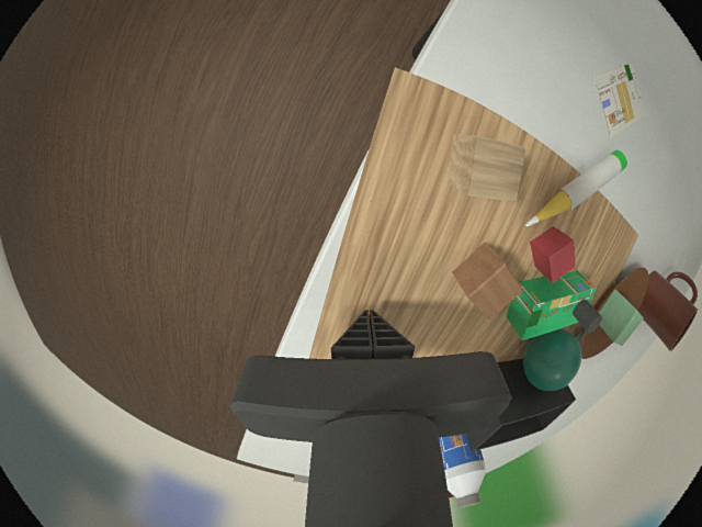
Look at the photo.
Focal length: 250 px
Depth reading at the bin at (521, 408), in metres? 0.176
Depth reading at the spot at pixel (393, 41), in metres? 0.601
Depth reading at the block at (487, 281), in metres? 0.140
